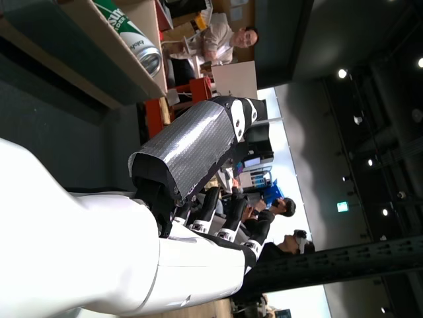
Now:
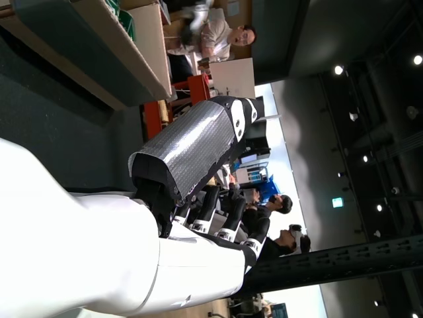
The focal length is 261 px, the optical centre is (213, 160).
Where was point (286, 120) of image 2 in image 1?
[290, 124]
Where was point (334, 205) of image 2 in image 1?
[339, 210]
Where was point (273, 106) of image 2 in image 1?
[276, 111]
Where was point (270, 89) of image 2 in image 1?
[274, 93]
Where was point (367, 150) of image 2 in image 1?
[372, 154]
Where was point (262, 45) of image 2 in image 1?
[265, 49]
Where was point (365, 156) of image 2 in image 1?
[370, 160]
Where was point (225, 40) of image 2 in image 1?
[228, 43]
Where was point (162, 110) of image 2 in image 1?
[164, 113]
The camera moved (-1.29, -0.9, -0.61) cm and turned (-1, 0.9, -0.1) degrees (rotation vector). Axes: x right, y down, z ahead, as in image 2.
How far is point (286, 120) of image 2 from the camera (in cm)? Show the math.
In image 1: (290, 124)
Lens distortion: small
Corrected for the turn = (290, 124) rotated by (1, -0.9, 0.1) degrees = (286, 120)
Parallax in x = 286 − 286 = 0 px, too small to triangulate
Depth by eye ≈ 567.0 cm
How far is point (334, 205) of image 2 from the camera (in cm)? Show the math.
In image 1: (339, 210)
Lens distortion: small
Corrected for the turn = (339, 210) rotated by (1, -0.9, 0.1) degrees = (334, 205)
Parallax in x = 334 − 334 = 0 px, too small to triangulate
Depth by eye ≈ 538.7 cm
